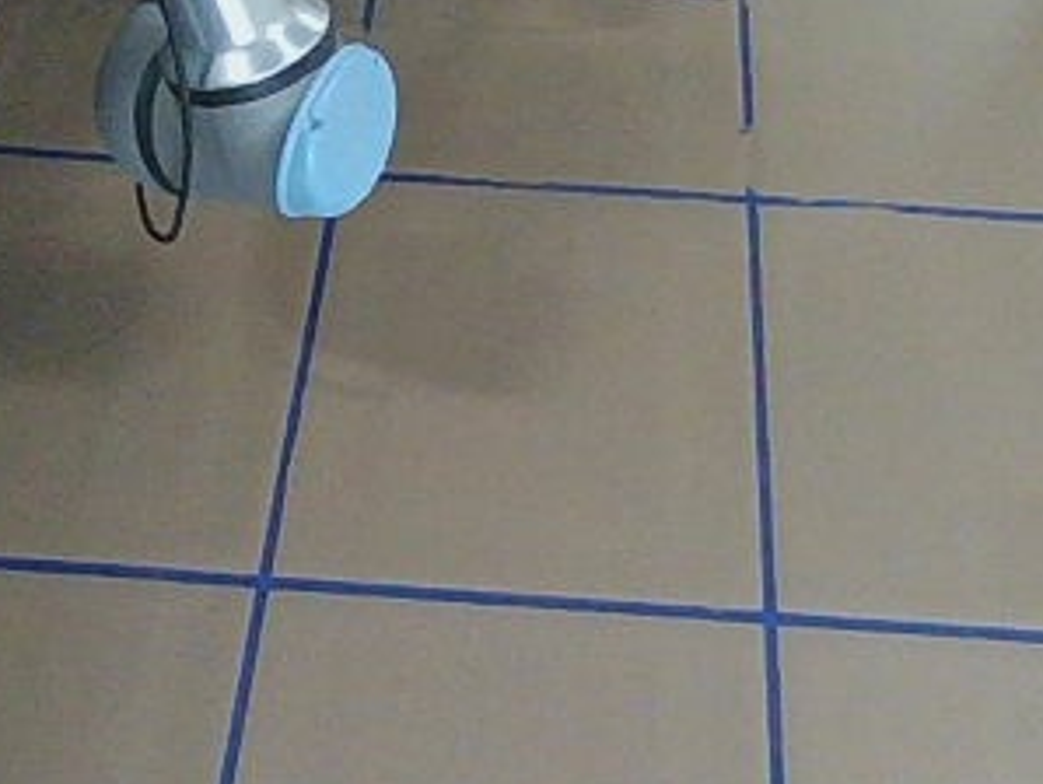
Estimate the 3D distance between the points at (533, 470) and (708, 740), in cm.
24.9
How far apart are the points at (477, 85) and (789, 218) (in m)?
0.341
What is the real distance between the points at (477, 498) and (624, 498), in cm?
12.1
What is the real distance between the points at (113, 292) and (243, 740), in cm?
42.2
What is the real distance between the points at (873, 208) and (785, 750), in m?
0.510
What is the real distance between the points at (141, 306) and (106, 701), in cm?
34.7
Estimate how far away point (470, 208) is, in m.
1.228
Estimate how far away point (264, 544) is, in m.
1.037
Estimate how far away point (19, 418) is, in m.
1.100
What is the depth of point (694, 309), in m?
1.165
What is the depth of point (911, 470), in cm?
107.7
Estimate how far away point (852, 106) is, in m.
1.306
